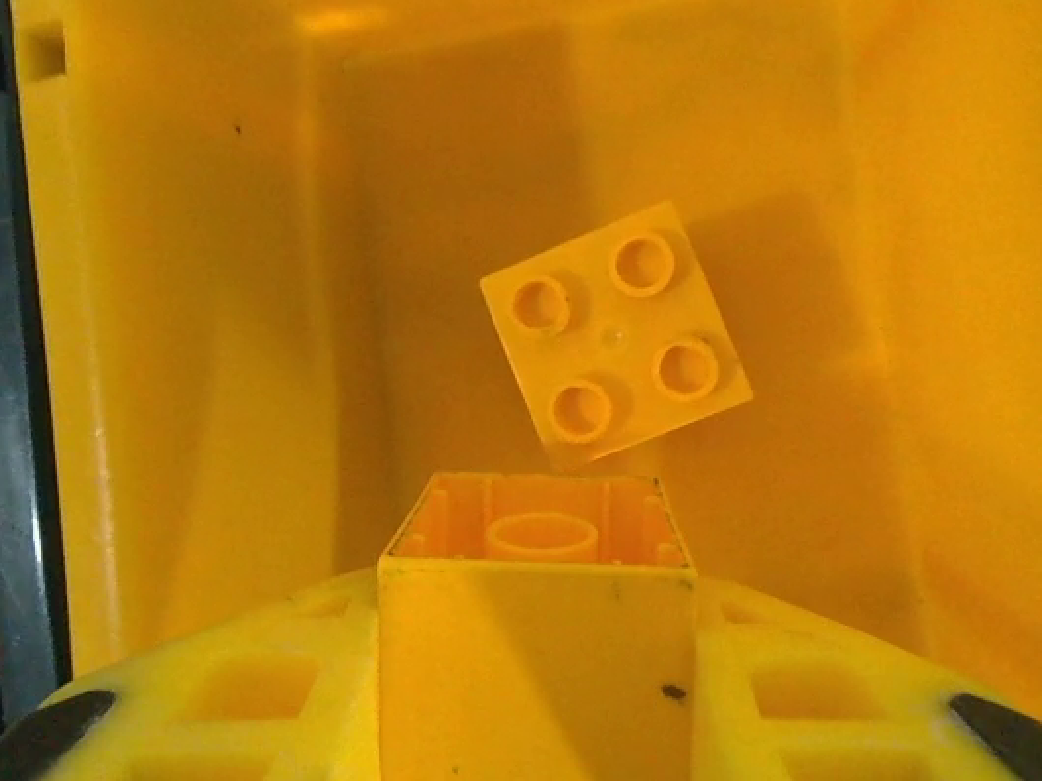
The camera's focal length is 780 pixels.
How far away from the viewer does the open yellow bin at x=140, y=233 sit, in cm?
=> About 9.7 cm from the camera.
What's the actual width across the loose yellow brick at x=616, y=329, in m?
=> Something like 0.031 m.
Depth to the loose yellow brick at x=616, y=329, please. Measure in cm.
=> Roughly 11.3 cm from the viewpoint.
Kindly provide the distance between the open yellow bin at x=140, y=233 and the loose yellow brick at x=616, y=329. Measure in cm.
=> Around 6.5 cm, point to point.
